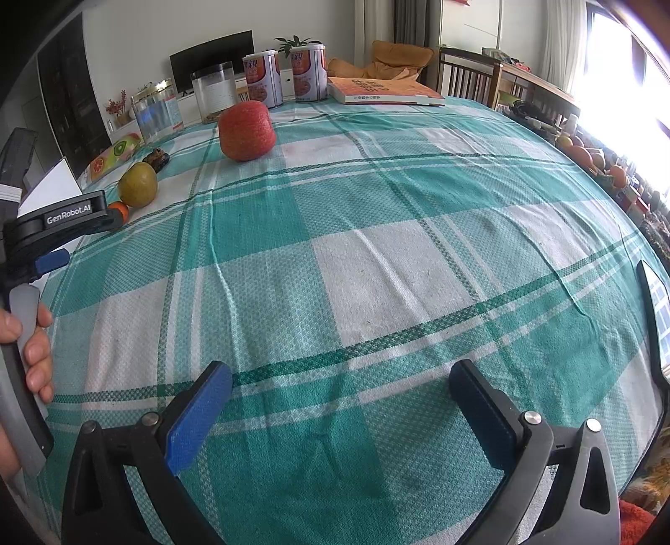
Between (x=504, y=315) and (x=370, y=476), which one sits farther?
(x=504, y=315)

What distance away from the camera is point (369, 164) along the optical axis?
0.730 ft

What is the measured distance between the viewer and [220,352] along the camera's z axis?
0.117 metres

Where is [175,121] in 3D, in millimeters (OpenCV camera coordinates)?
(-315, -322, 344)

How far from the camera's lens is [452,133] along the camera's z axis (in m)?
0.285

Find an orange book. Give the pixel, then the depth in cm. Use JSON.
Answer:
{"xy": [383, 90], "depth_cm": 36.8}

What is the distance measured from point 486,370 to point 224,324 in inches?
5.38

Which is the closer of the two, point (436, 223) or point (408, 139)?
point (436, 223)

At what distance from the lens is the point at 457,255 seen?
153mm

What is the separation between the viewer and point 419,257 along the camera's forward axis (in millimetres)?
152

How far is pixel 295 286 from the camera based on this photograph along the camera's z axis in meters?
0.141

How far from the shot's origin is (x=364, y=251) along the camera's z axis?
6.11 inches

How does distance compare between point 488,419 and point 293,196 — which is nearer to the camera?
point 488,419

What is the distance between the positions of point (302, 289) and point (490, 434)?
113 millimetres

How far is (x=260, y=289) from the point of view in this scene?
5.51 inches

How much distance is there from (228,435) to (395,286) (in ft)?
0.373

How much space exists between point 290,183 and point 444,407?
0.198 metres

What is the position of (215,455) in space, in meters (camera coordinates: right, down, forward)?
(-0.055, 0.073, 0.087)
